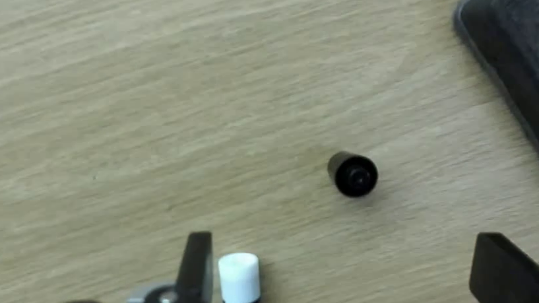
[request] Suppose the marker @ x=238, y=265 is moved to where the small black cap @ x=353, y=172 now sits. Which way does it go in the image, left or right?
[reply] right
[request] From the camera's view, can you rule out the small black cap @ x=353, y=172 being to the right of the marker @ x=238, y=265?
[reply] no
